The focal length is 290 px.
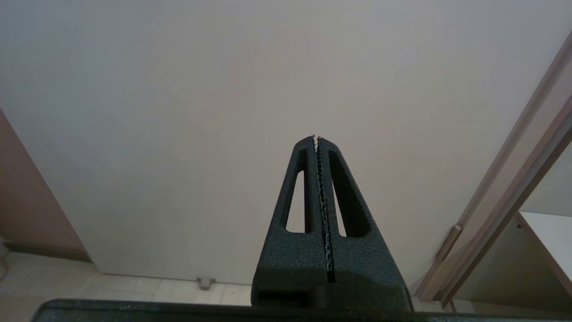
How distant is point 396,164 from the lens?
0.540m

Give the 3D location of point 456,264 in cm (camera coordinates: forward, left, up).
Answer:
(72.2, -42.9, -25.7)

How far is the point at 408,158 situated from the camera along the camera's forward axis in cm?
53.1

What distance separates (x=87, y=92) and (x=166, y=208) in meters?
0.289

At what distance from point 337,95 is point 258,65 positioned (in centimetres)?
13.6

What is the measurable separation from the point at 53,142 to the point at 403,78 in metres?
0.668

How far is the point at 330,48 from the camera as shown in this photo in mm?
425

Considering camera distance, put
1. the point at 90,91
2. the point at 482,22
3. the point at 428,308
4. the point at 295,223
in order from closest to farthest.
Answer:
1. the point at 482,22
2. the point at 90,91
3. the point at 295,223
4. the point at 428,308

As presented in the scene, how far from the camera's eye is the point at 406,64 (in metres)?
0.428

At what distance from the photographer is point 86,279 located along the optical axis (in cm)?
86.2

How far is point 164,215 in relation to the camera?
67.8 cm

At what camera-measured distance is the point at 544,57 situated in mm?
400

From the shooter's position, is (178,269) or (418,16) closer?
(418,16)

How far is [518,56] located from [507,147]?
0.164m

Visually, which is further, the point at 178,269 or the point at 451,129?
the point at 178,269

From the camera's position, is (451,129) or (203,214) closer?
(451,129)

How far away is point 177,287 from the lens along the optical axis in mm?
831

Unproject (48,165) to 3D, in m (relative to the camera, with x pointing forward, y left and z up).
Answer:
(0.612, 0.515, -0.007)

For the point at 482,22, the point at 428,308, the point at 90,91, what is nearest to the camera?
the point at 482,22

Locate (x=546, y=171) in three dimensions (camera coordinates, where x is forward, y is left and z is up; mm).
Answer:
(514, -469, -17)

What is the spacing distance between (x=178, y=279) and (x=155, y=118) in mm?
555

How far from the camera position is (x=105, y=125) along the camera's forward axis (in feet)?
1.758

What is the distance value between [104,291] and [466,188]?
3.225 feet
